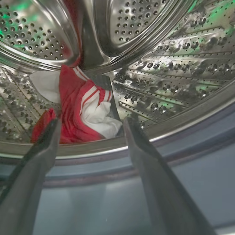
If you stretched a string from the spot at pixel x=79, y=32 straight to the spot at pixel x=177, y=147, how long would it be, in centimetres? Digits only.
34.6

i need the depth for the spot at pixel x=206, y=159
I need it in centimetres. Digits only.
14.9

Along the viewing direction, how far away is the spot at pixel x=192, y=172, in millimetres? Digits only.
149

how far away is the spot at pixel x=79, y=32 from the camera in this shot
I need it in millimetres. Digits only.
372

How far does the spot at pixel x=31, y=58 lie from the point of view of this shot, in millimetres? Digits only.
379

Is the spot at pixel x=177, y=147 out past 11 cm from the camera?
yep

